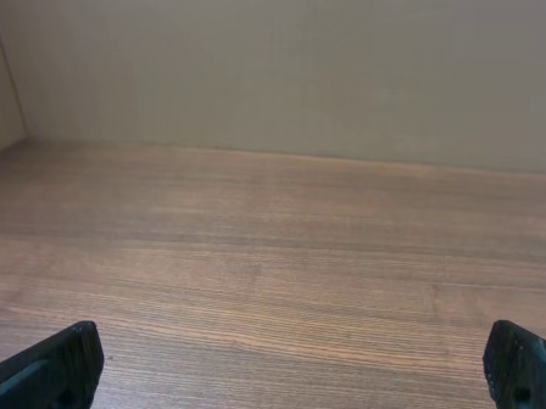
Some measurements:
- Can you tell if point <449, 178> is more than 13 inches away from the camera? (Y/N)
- Y
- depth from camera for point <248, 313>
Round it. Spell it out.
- thirteen inches
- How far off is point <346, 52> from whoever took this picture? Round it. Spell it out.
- twenty-two inches
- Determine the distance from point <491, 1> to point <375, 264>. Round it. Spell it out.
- fifteen inches
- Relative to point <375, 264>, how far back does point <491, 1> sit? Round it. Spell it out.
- four inches
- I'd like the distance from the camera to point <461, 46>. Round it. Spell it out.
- twenty inches
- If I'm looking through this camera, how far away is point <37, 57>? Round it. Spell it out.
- twenty-five inches
